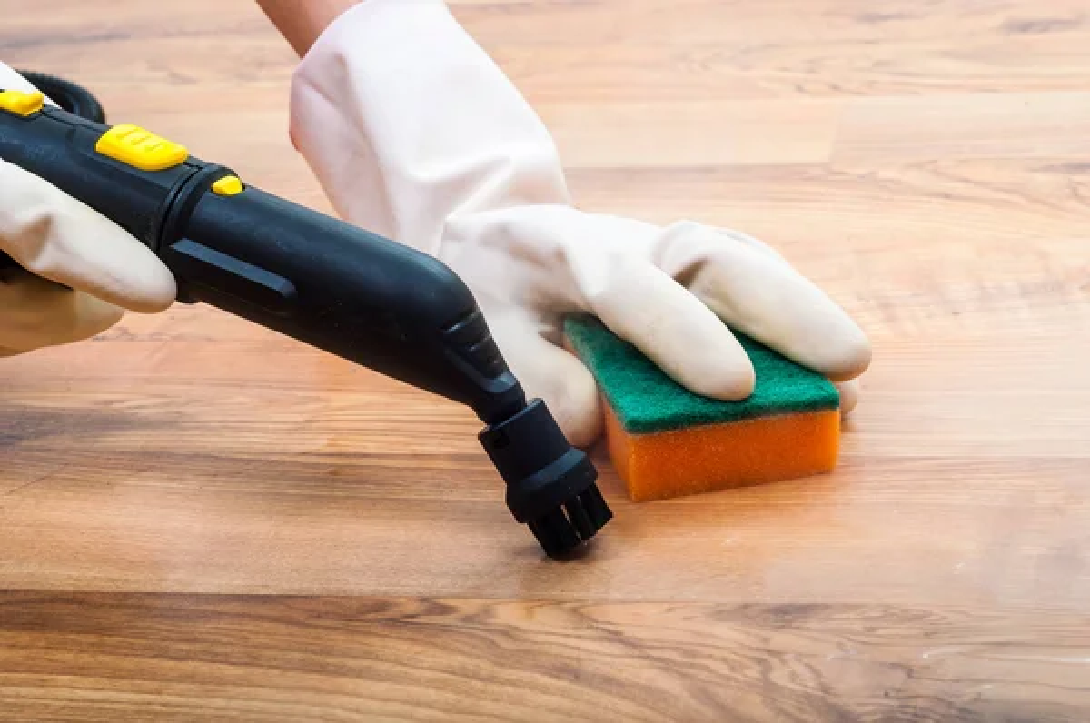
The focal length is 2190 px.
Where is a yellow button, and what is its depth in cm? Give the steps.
Location: (140, 148)
Endpoints: (99, 138), (188, 157)
Apparent size = sqrt((188 - 99)^2 + (157 - 138)^2) = 91 px
Physical size ≈ 2.8 cm
Depth = focal length * physical size / apparent size = 2190 * 2.8 / 91 = 67.4 cm
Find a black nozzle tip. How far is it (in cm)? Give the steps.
Location: (547, 480)
Endpoints: (511, 416), (582, 544)
Apparent size = sqrt((582 - 511)^2 + (544 - 416)^2) = 146 px
Physical size ≈ 4.6 cm
Depth = focal length * physical size / apparent size = 2190 * 4.6 / 146 = 69.0 cm
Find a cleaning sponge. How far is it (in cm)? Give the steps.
Location: (703, 425)
Endpoints: (605, 400), (838, 444)
Apparent size = sqrt((838 - 605)^2 + (444 - 400)^2) = 237 px
Physical size ≈ 7.7 cm
Depth = focal length * physical size / apparent size = 2190 * 7.7 / 237 = 71.2 cm
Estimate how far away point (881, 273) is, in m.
0.84
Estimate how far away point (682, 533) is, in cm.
70.8
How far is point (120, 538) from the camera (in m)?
0.73
